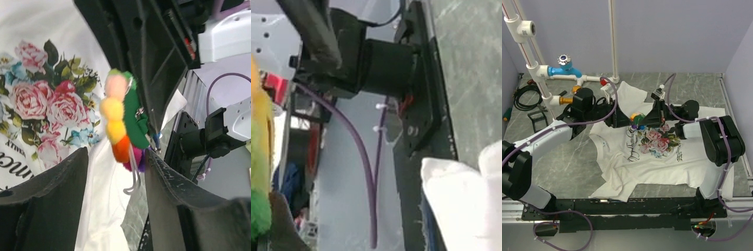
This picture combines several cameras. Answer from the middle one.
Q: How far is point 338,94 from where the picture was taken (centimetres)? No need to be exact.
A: 59 centimetres
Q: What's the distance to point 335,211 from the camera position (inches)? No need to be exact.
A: 35 inches
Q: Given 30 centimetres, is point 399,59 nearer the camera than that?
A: no
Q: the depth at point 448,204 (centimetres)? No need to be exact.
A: 44 centimetres
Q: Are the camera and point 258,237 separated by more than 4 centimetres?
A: yes
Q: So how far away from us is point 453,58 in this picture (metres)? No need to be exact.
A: 0.55 metres
